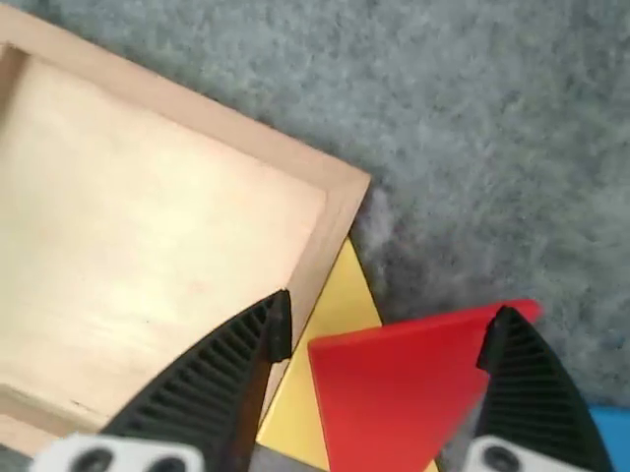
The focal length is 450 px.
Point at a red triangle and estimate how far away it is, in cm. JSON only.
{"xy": [397, 385], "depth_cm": 15.0}
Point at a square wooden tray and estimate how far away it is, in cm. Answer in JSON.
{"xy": [158, 210], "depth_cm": 16.0}
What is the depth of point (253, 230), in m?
0.158
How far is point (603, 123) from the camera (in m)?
0.155
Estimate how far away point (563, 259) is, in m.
0.155
